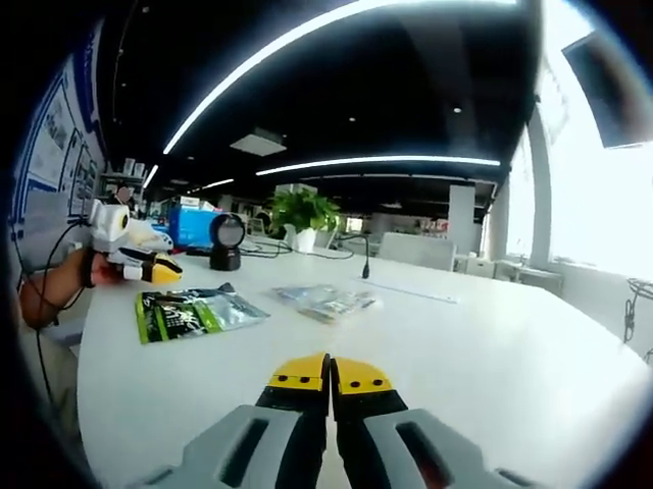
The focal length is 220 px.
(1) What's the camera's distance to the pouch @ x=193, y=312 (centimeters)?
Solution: Approximately 19.8 cm.
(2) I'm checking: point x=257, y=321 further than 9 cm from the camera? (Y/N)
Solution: Y.
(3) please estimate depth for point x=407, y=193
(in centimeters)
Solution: Point x=407, y=193 sits about 501.4 cm away.
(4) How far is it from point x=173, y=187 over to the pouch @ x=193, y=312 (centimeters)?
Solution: 705.5 cm
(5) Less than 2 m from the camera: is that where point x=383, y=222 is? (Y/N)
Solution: N.
